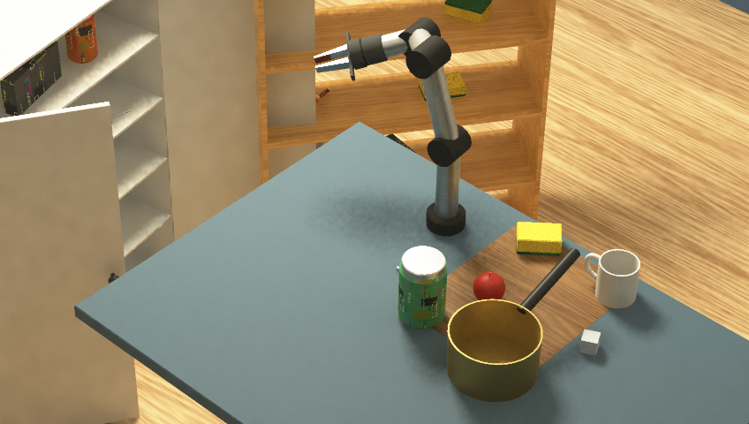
Question: What's the as-the-crow-flies distance from the cube at (590, 342) to the sponge at (539, 238)?
(1) 15 centimetres
(2) 29 centimetres
Answer: 2

Question: Estimate the true distance between the spot at pixel (440, 235) and the jar at (422, 287).
(1) 29 centimetres
(2) 89 centimetres
(3) 51 centimetres
Answer: 1

Question: What distance separates the mug at (615, 277) from the camera?
(1) 614 centimetres
(2) 352 centimetres
Answer: 2

Question: Give an estimate of the distance between the mug at (615, 277) and the spot at pixel (400, 248).
(1) 79 centimetres
(2) 143 centimetres
(3) 43 centimetres
Answer: 3

Question: Please compute the straight-line distance between the spot at pixel (117, 354) and the spot at pixel (698, 49).
(1) 221 centimetres
(2) 111 centimetres
Answer: 1

